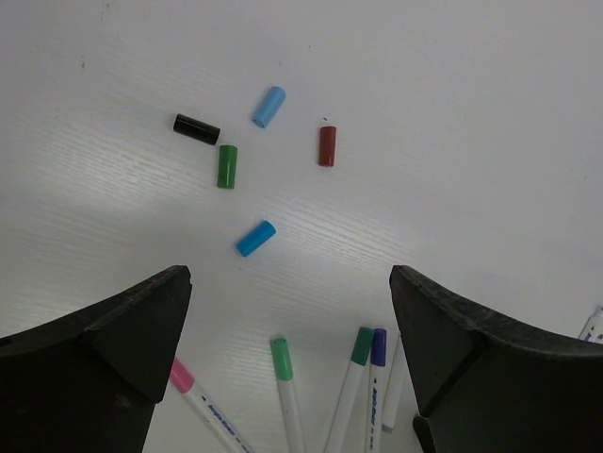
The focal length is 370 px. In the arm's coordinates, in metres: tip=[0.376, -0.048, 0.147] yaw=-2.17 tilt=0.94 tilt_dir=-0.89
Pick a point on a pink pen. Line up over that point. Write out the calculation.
Pink pen: at (193, 389)
Where the gripper would land: (231, 253)
Error right in the image ≈ -0.028 m
Error up in the image ≈ -0.097 m
Image right, in the arm's axes = (cos(yaw), sin(yaw)) = (cos(-2.17), sin(-2.17)) = (-0.564, -0.826)
Image up, in the arm's axes = (-sin(yaw), cos(yaw)) = (0.826, -0.564)
Move = error right * image right + error up * image up = -0.028 * (-0.564, -0.826) + (-0.097) * (0.826, -0.564) = (-0.064, 0.078) m
New position = tip + move = (0.376, -0.048) + (-0.064, 0.078) = (0.312, 0.030) m
Length of the move = sqrt((-0.064)^2 + 0.078^2) = 0.101 m
Lined up already (within 0.02 m)? 0.101 >= 0.02, so no
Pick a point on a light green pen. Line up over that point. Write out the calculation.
Light green pen: at (283, 373)
Where the gripper would land: (231, 253)
Error right in the image ≈ 0.038 m
Error up in the image ≈ -0.094 m
Image right, in the arm's axes = (cos(yaw), sin(yaw)) = (cos(-2.17), sin(-2.17)) = (-0.564, -0.826)
Image up, in the arm's axes = (-sin(yaw), cos(yaw)) = (0.826, -0.564)
Move = error right * image right + error up * image up = 0.038 * (-0.564, -0.826) + (-0.094) * (0.826, -0.564) = (-0.099, 0.022) m
New position = tip + move = (0.376, -0.048) + (-0.099, 0.022) = (0.277, -0.026) m
Length of the move = sqrt((-0.099)^2 + 0.022^2) = 0.101 m
Lined up already (within 0.02 m)? 0.101 >= 0.02, so no
